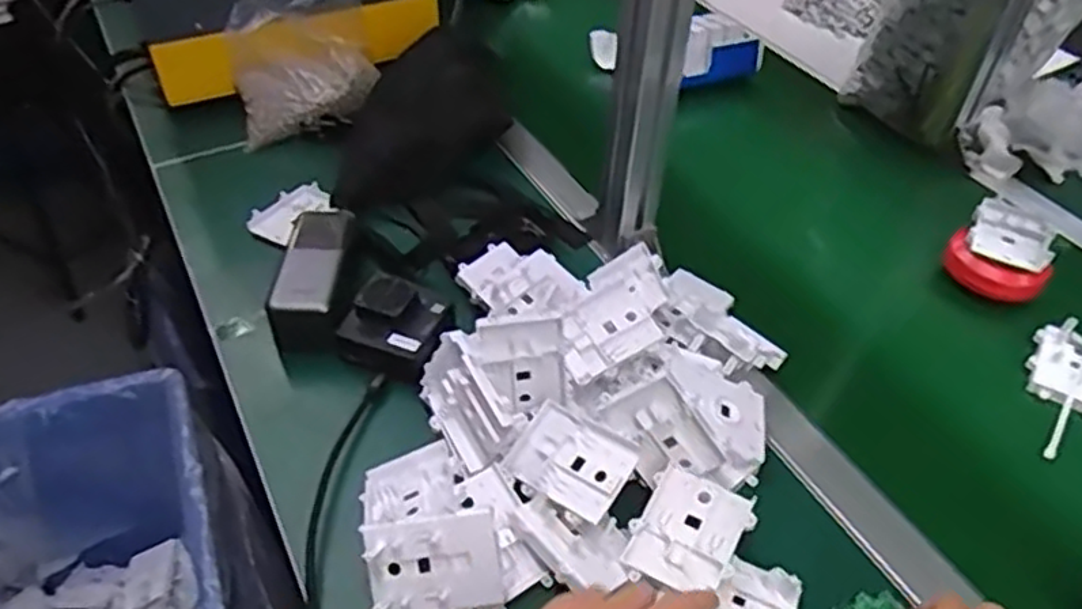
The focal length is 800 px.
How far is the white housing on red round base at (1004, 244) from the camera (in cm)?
76.2
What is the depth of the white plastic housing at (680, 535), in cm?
53.0
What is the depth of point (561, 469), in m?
0.552
